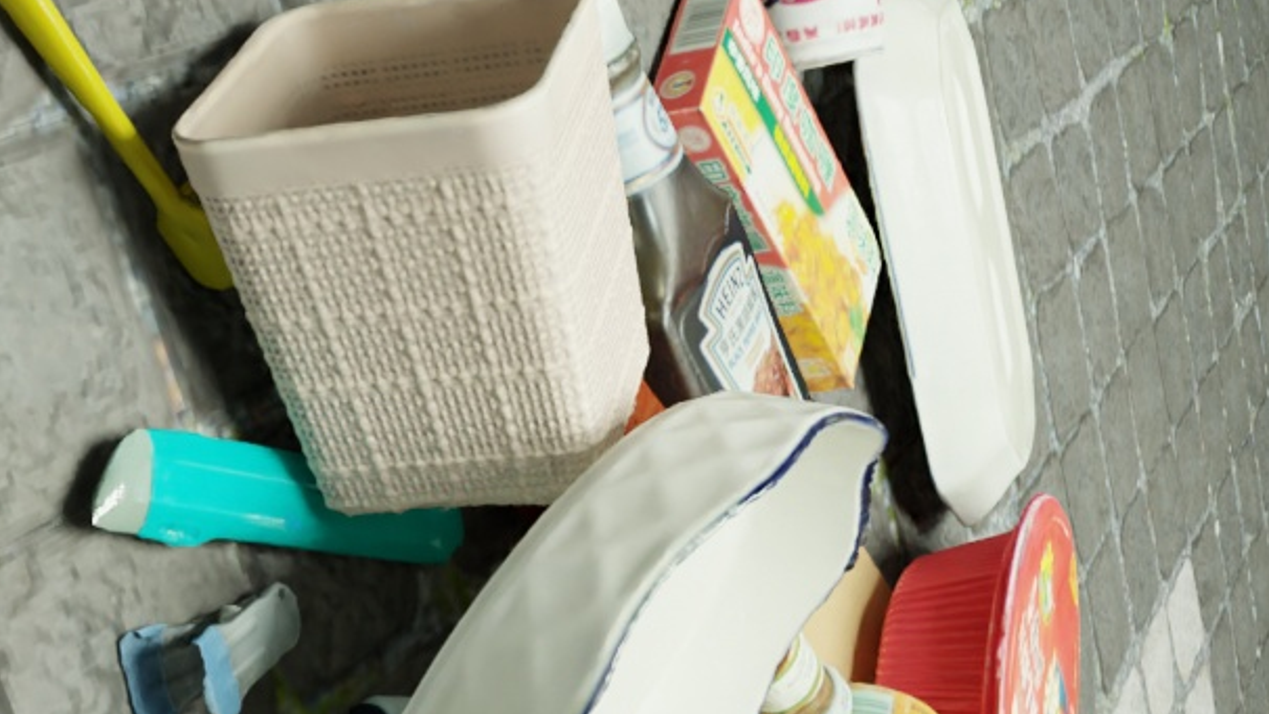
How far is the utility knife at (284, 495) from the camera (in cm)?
50.4
